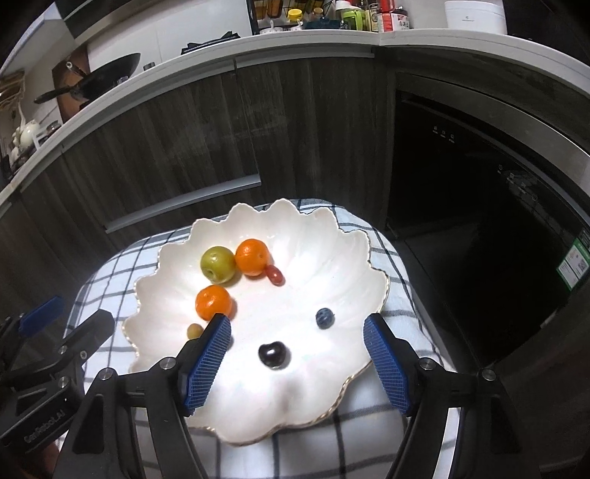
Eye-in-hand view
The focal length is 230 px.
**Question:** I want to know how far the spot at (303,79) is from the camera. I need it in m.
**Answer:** Approximately 0.483 metres

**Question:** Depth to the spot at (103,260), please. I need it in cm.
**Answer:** Approximately 69.6 centimetres

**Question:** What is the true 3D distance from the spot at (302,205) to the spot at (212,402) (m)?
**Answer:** Approximately 0.324 metres

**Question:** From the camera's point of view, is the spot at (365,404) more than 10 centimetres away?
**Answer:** Yes

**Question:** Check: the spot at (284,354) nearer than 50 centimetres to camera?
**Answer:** Yes

